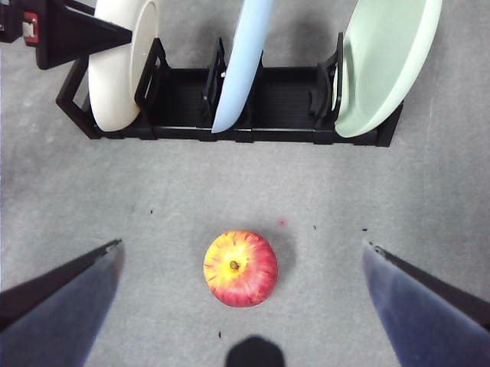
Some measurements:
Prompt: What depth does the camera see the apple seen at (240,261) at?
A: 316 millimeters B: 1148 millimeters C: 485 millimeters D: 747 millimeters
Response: A

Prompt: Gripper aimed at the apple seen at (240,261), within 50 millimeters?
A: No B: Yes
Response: A

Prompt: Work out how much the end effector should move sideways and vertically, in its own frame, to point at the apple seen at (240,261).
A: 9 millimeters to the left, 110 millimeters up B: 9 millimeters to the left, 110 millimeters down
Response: B

